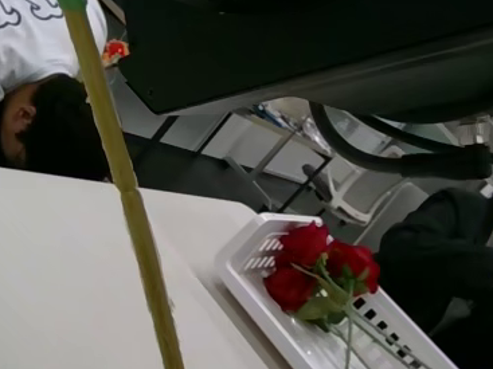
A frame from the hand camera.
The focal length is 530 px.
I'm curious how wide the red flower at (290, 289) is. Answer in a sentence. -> The width of the red flower at (290, 289) is 62 mm.
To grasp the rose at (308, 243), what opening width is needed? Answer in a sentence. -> The rose at (308, 243) is roughly 66 mm across.
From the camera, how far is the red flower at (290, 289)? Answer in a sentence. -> The z-distance from the camera to the red flower at (290, 289) is 787 mm.
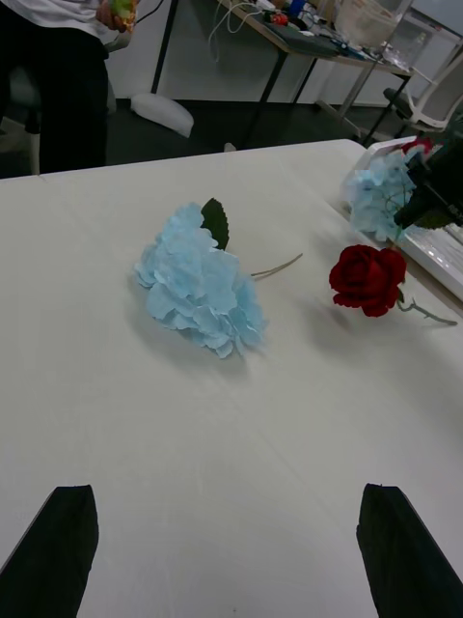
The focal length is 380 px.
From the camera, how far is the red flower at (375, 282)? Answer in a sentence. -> The z-distance from the camera to the red flower at (375, 282) is 440 mm.
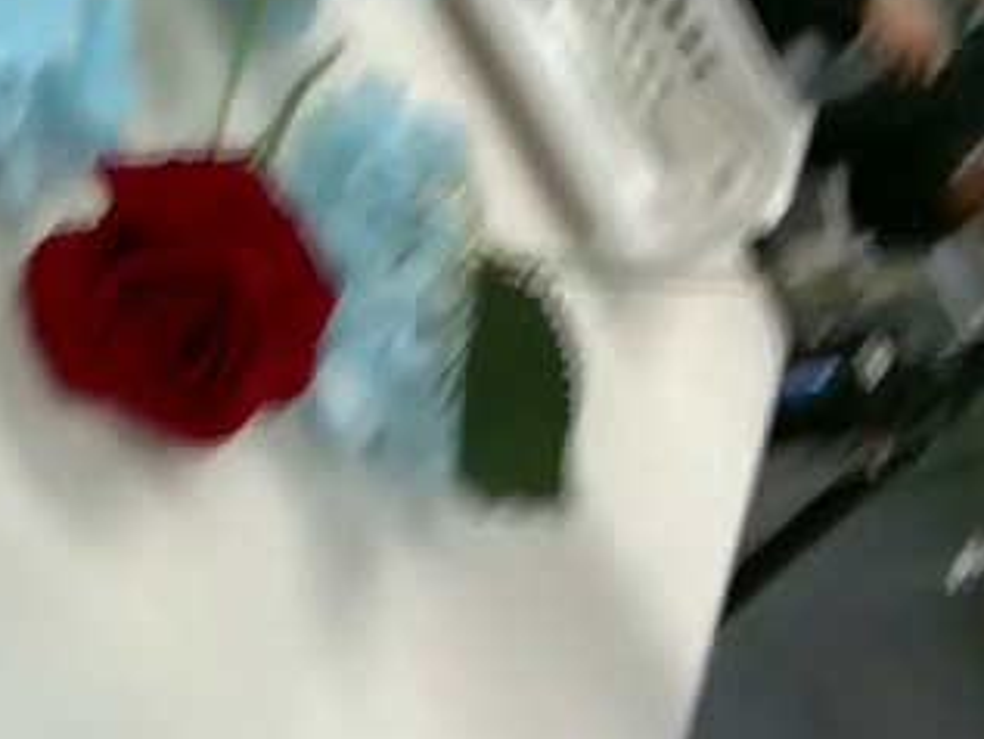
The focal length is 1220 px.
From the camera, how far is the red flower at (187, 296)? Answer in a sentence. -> The z-distance from the camera to the red flower at (187, 296) is 354 mm.
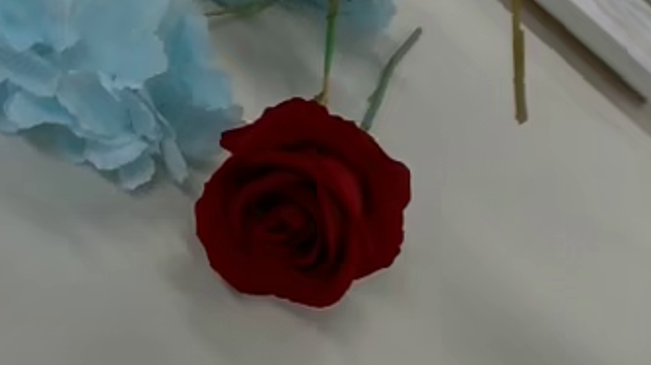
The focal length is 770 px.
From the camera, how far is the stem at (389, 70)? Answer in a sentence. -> The z-distance from the camera to the stem at (389, 70) is 519 mm.
